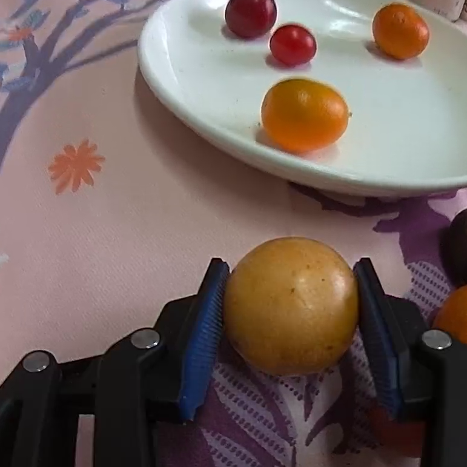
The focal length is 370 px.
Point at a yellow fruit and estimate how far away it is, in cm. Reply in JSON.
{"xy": [290, 304], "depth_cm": 9.6}
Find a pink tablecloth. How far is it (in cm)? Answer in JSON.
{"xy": [52, 238], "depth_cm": 13.9}
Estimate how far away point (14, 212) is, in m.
0.14
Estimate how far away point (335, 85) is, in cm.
23.6
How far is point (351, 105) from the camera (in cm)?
22.4
